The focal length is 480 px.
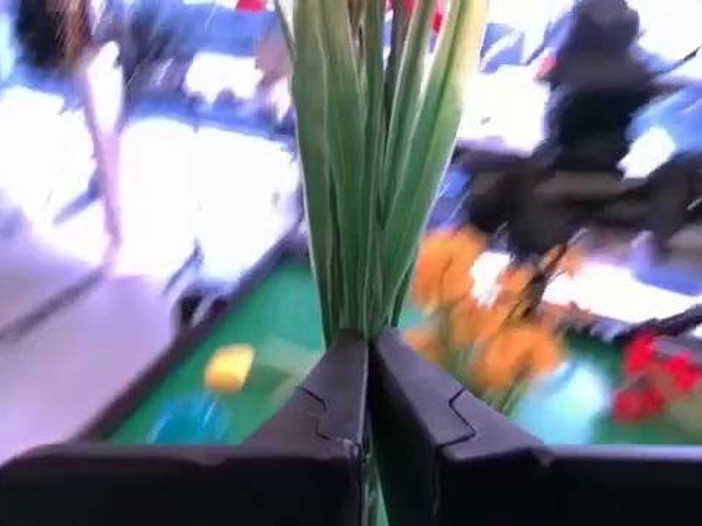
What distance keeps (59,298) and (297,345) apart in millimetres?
1885

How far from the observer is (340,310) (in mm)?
113

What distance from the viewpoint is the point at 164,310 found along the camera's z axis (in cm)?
203.4

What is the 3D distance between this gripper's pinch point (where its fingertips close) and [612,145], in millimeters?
309

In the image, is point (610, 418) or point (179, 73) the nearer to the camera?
point (610, 418)

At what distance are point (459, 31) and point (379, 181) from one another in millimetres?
42

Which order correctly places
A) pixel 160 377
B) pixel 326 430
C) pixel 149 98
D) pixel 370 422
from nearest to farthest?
pixel 326 430 → pixel 370 422 → pixel 160 377 → pixel 149 98

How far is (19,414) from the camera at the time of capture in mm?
1491

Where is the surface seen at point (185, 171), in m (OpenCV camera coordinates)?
(-0.927, -0.508, 2.591)

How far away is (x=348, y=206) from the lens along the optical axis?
110mm

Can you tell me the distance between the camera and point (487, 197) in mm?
356

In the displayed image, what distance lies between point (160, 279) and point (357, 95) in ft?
7.598

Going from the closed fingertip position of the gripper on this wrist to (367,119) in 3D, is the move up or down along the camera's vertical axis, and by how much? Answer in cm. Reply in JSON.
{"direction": "up", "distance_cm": 5.3}

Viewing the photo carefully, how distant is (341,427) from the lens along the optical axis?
62 millimetres

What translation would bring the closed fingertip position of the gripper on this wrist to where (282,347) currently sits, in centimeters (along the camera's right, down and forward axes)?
(-9.2, 8.7, 48.8)

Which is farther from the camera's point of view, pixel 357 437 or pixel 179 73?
pixel 179 73

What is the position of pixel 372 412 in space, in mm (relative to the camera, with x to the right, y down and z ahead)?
(4, 28, 89)

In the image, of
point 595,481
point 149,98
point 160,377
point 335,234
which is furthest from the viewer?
point 149,98

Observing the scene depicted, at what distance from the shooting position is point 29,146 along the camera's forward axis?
3030 millimetres

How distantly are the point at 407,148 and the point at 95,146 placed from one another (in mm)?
2212

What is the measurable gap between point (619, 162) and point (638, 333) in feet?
1.299

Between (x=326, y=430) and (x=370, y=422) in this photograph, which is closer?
(x=326, y=430)

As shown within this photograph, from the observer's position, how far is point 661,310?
2.216 feet

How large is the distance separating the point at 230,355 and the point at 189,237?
85.02 inches

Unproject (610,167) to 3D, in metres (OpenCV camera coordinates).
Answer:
(0.181, -0.067, 0.340)

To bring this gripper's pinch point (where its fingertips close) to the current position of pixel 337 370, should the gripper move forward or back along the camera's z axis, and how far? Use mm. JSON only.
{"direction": "back", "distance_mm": 29}

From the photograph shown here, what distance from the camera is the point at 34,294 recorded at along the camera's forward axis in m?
2.042
